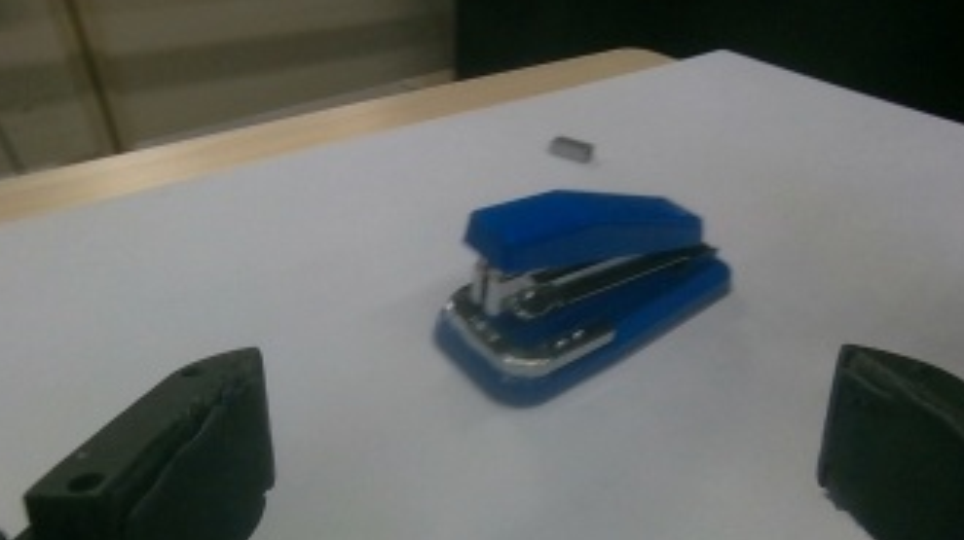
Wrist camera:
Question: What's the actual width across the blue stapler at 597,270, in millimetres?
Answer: 71 millimetres.

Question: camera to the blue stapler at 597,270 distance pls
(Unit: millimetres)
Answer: 244 millimetres.

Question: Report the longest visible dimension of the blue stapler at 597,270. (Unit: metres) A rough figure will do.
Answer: 0.11 metres.

